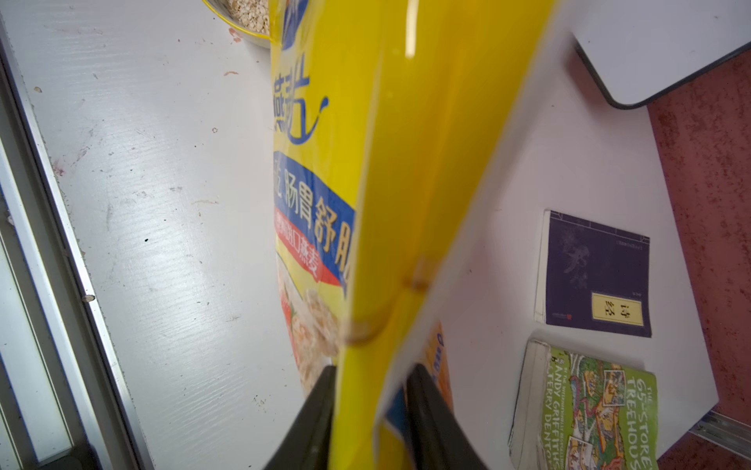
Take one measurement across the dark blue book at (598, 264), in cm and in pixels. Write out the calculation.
Actual size ≈ 12.9 cm
Edge pixels: (590, 329), (604, 225)
Size in the image = √((604 - 590)² + (329 - 225)²) = 105 px
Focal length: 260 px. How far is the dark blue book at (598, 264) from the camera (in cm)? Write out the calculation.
Distance = focal length × actual size / size in the image = 260 × 12.9 / 105 = 31.9 cm
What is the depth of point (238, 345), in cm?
23.2
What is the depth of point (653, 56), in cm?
26.8
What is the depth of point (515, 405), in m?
0.310
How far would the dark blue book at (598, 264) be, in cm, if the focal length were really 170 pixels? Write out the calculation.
Distance = focal length × actual size / size in the image = 170 × 12.9 / 105 = 20.9 cm
